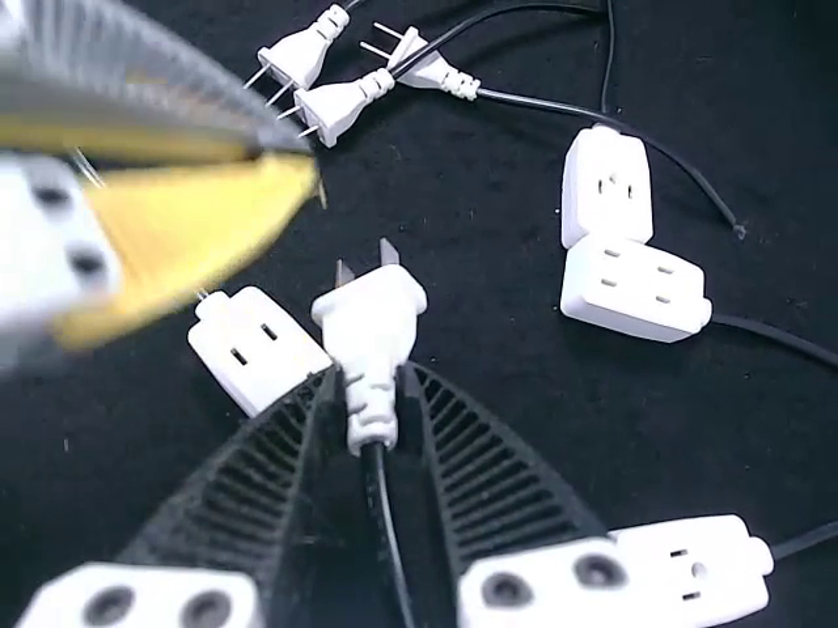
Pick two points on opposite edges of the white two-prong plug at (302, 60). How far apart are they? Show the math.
Real span ≈ 2.1 cm
Endpoints: (287, 35), (315, 80)
Span in the image = √((315 − 287)² + (80 − 35)²) = 53 px
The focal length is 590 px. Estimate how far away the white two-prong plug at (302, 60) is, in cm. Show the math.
Distance = focal length × real span / span in the image = 590 × 2.1 / 53 = 23.4 cm
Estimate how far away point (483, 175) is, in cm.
24.7
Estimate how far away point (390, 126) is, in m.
0.248
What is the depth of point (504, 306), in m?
0.226
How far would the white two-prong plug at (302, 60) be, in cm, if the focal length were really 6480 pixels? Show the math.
Distance = focal length × real span / span in the image = 6480 × 2.1 / 53 = 256.8 cm
